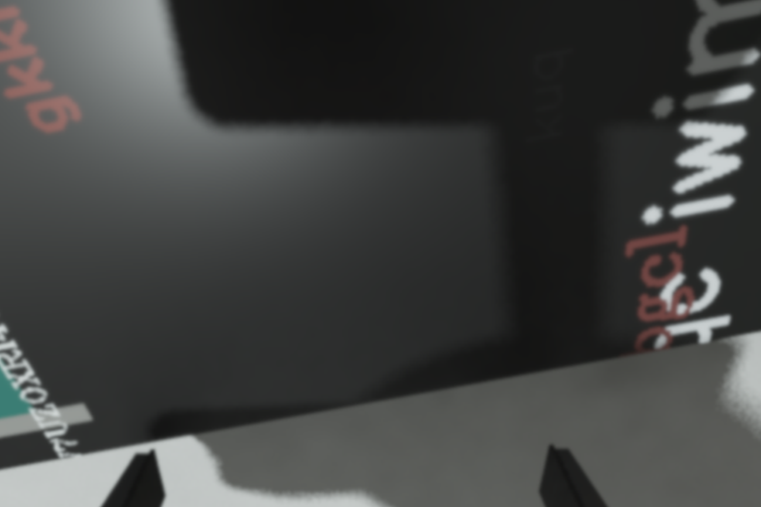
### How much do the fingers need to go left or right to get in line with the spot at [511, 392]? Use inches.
right: 1.5 in

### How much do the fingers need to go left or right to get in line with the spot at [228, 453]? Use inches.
left: 1.2 in

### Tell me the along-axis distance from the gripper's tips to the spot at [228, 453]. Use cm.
1.7 cm

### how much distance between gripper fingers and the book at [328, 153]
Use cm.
6.4 cm

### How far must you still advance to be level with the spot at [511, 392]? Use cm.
1.9 cm

